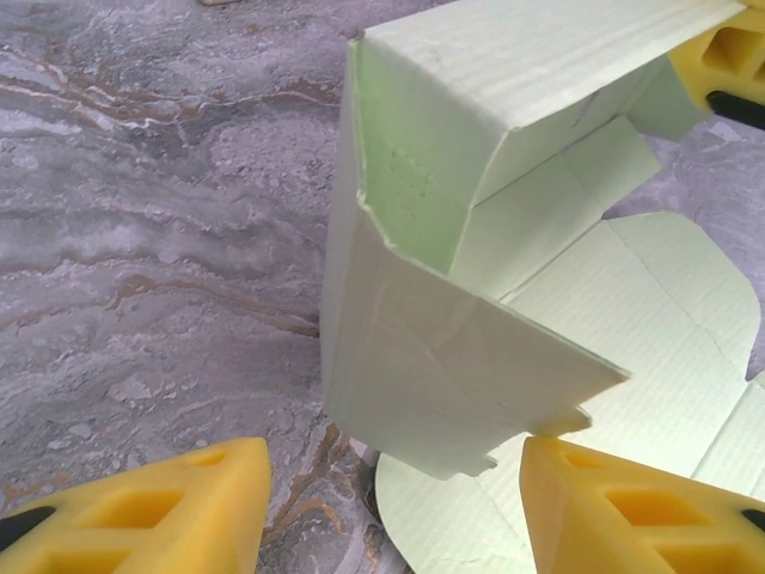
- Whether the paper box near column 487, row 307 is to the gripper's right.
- yes
